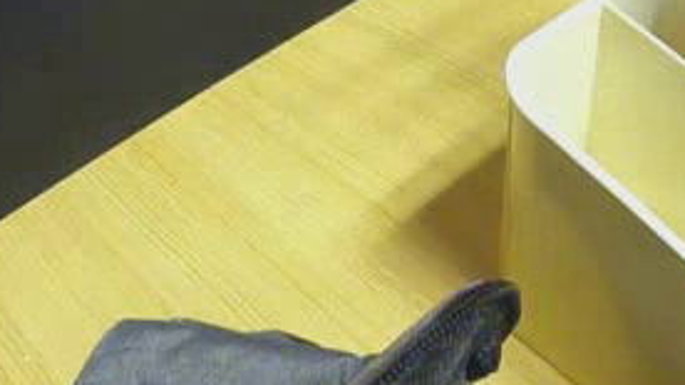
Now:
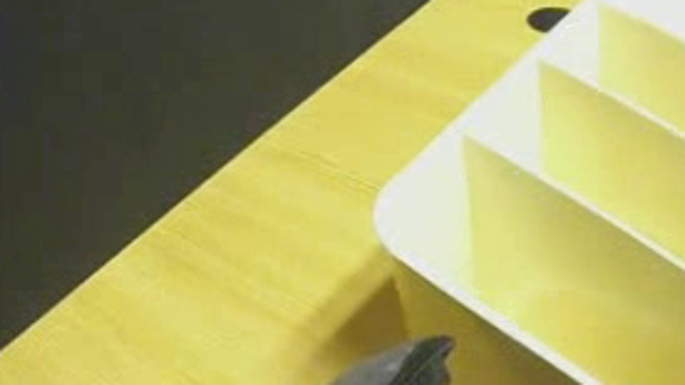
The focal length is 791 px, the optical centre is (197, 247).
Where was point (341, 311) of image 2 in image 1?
[423, 191]
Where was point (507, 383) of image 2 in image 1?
[619, 283]
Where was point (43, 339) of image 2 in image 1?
[91, 191]
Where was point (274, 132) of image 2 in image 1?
[365, 8]
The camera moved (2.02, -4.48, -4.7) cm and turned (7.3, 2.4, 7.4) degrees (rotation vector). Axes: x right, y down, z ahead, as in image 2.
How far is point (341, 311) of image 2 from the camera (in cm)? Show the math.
In image 1: (423, 191)
Lens distortion: too large to triangulate
Estimated depth ≈ 57.0 cm
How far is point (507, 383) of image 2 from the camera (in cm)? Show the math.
In image 1: (619, 283)
Lens distortion: too large to triangulate
Estimated depth ≈ 36.8 cm
